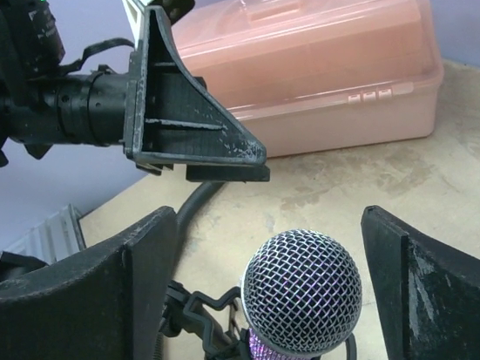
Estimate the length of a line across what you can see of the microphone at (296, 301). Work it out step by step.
True size ≈ 4.7 cm
Edge pixels: (243, 310), (360, 292)
Size in the image = √((360 − 243)² + (310 − 292)²) = 118 px
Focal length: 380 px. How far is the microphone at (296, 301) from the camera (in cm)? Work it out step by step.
Depth = focal length × true size / size in the image = 380 × 4.7 / 118 = 15.1 cm
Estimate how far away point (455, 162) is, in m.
0.512
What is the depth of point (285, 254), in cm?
14.6
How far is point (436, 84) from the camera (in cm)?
48.1
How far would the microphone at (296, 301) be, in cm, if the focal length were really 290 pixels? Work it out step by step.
Depth = focal length × true size / size in the image = 290 × 4.7 / 118 = 11.6 cm
